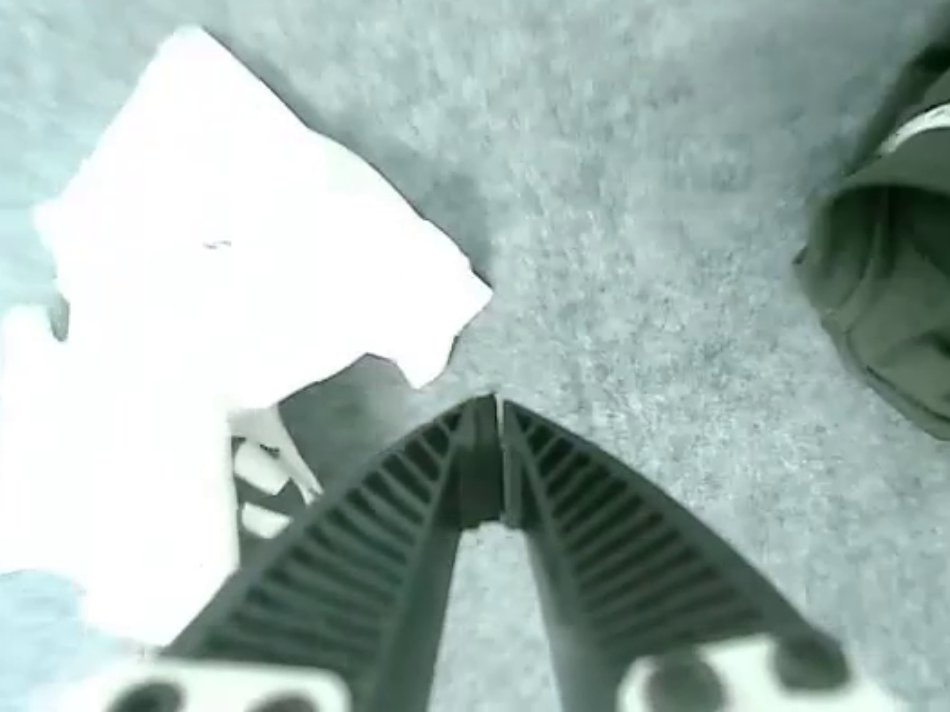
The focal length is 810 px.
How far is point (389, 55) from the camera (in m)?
0.276
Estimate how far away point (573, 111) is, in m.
0.257
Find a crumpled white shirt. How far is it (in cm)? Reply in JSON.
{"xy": [226, 281], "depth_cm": 23.1}
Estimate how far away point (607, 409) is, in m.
0.254
